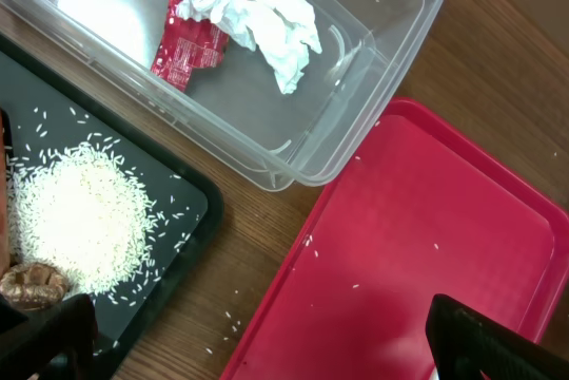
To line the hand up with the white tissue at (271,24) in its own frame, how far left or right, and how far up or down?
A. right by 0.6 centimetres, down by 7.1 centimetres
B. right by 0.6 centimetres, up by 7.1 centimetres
B
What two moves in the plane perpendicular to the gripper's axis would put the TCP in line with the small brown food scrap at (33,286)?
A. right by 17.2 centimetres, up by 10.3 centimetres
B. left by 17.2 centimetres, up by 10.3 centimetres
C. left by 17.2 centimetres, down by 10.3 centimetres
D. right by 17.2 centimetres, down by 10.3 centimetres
C
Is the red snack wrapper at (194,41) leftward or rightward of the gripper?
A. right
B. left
B
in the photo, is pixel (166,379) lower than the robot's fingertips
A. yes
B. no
A
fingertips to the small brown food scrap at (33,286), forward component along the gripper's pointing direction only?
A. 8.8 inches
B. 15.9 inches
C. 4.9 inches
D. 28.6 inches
C
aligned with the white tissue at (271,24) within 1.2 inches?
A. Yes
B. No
B
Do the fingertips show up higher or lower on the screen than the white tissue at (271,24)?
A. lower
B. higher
A
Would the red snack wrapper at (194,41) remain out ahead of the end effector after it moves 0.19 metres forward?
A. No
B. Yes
B
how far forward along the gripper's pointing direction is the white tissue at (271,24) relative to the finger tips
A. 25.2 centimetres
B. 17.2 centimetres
A
